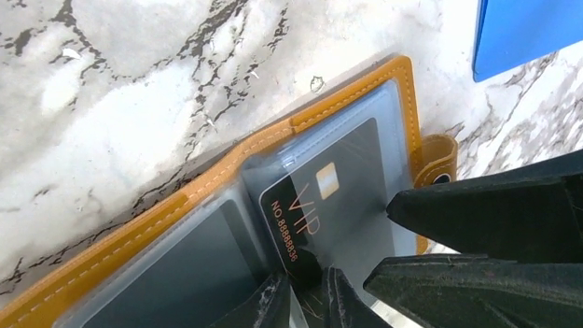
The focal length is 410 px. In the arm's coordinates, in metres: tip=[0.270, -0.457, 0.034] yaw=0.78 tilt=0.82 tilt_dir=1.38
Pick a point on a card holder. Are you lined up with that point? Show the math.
Card holder: at (18, 325)
Going straight down, the gripper lands at: (308, 276)
Error right in the picture ≈ -0.084 m
Error up in the picture ≈ 0.019 m (measured parallel to the ground, though from here the point appears below the landing spot)
Picture right, in the arm's axes = (cos(yaw), sin(yaw)) = (cos(0.78), sin(0.78)) = (0.711, 0.703)
Picture up, in the arm's axes = (-sin(yaw), cos(yaw)) = (-0.703, 0.711)
Move = error right × picture right + error up × picture up = -0.084 × (0.711, 0.703) + 0.019 × (-0.703, 0.711) = (-0.073, -0.046) m
Target = tip + move = (0.270, -0.457) + (-0.073, -0.046) = (0.197, -0.503) m
Length of the move = √((-0.073)² + (-0.046)²) = 0.086 m
Lined up (within 0.02 m)? 0.086 ≥ 0.02, so no
